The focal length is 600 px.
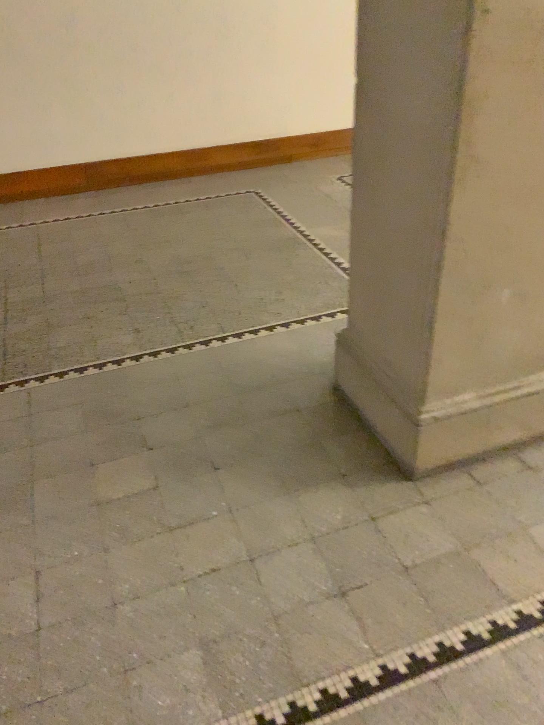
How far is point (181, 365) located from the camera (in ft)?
8.73

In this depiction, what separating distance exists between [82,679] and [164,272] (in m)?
2.42

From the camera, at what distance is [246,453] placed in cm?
215

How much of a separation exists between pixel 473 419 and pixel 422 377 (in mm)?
262

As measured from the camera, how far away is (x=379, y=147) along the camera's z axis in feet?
6.02

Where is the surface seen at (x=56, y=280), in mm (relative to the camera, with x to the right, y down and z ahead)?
(-1244, -432, 3488)

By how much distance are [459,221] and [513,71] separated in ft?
1.17

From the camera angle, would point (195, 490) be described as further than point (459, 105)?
Yes

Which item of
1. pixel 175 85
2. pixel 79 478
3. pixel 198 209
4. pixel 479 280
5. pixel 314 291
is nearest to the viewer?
pixel 479 280

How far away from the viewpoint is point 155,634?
157 cm

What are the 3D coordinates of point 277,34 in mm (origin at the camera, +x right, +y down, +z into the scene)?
(56, -2622, 4906)

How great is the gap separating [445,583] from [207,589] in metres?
0.66

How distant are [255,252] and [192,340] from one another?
107 cm

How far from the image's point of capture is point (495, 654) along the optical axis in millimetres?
1493

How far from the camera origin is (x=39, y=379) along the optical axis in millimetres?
2611

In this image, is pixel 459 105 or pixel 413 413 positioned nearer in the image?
pixel 459 105

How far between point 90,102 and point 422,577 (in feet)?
14.1

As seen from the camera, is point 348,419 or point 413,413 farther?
point 348,419

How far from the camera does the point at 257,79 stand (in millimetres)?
4980

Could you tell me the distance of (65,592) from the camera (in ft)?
5.54

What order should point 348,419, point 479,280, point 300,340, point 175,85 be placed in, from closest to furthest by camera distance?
point 479,280
point 348,419
point 300,340
point 175,85

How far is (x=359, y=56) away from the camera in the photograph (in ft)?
5.85

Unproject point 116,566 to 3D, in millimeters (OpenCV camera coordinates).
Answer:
(-453, 620, 1757)
